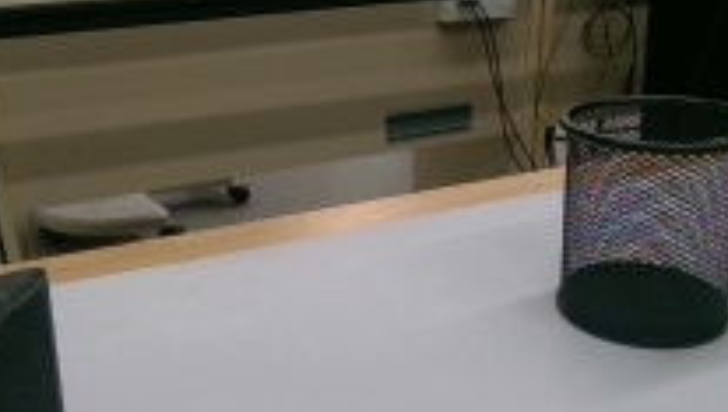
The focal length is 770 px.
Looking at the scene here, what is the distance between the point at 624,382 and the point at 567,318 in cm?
5.6

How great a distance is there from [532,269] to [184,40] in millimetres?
1126

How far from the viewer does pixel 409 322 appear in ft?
1.261

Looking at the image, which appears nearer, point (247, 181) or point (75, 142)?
point (75, 142)

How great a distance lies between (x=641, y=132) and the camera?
0.393m

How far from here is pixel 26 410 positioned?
0.080 m

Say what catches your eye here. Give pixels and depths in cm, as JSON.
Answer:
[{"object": "cup", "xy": [659, 220], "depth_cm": 33.3}]

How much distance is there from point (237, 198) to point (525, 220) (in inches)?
72.65

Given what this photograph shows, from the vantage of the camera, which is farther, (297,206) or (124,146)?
(297,206)

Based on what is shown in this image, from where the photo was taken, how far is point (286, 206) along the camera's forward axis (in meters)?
2.247

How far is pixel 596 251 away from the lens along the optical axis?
1.158ft

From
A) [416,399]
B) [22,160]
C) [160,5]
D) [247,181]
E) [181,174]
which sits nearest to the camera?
[416,399]

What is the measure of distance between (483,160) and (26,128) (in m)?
1.023

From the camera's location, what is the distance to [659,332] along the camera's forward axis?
35.2 centimetres

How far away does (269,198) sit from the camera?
2.293m

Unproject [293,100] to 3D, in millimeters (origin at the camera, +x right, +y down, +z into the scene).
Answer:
(-143, -211, 1554)

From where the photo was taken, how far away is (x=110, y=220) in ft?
6.291

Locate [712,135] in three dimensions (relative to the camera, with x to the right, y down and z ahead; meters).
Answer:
(0.165, -0.033, 0.371)
